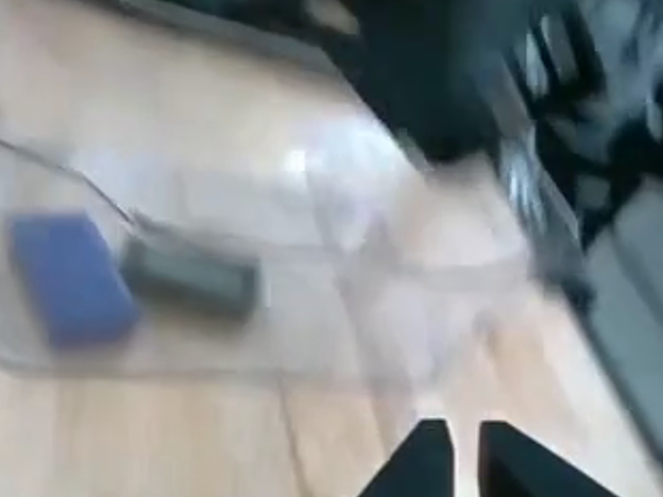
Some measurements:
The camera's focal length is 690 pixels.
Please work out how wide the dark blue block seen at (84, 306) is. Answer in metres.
0.041 metres
